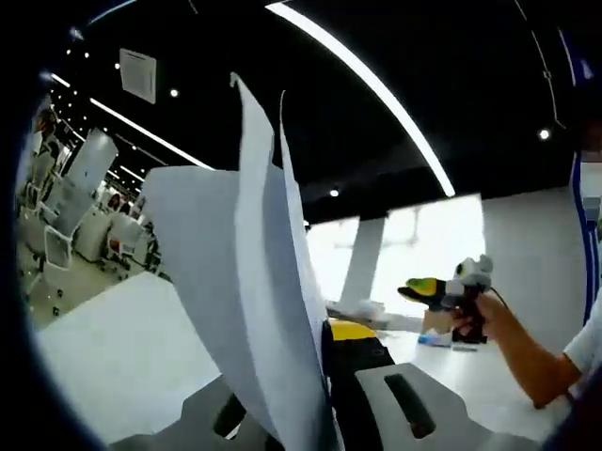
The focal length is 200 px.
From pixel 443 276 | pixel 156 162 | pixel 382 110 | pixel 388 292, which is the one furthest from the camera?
pixel 156 162

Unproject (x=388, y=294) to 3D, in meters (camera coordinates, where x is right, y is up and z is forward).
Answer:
(1.038, -1.025, 2.738)

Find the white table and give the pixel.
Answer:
(113, 348)

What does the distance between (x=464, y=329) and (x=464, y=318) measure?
0.063ft

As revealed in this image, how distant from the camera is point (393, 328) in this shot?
2.387 meters

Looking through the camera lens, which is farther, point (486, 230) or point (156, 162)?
point (156, 162)

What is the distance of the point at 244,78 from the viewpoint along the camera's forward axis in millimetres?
1826

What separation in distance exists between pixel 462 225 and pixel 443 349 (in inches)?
80.46

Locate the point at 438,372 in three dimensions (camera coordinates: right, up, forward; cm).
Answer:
(38.1, -46.9, 41.7)

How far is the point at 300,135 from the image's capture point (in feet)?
8.514

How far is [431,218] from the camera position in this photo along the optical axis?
2741 millimetres

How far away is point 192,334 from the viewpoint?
0.324 metres

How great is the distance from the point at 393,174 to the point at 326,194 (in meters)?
1.461

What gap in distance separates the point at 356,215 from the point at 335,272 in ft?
4.103

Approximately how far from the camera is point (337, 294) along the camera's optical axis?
355.6cm

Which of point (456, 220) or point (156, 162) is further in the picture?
point (156, 162)

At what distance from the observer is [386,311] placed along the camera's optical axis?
2.631m

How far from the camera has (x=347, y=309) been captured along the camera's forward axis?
312.6 centimetres
